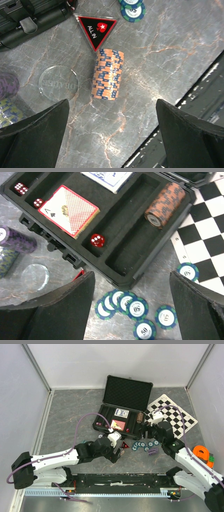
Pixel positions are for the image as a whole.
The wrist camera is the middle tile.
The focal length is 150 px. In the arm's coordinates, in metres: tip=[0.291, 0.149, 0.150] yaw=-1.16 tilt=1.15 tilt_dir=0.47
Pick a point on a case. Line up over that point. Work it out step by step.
Case: at (126, 256)
Spot straight below the gripper: (142, 284)
Gap right in the image ≈ -0.025 m
Gap up in the image ≈ 0.045 m
Image right, in the arm's axes = (cos(yaw), sin(yaw)) = (cos(-1.16), sin(-1.16)) = (0.399, -0.917)
Image up, in the arm's axes = (-sin(yaw), cos(yaw)) = (0.917, 0.399)
Move = gap right × image right + gap up × image up = -0.025 × (0.399, -0.917) + 0.045 × (0.917, 0.399) = (0.031, 0.041) m
Target = tip + move = (0.291, 0.149) + (0.031, 0.041) = (0.322, 0.190) m
Distance to move = √(0.031² + 0.041²) = 0.051 m
Lined up already (within 0.02 m)? 0.051 ≥ 0.02, so no
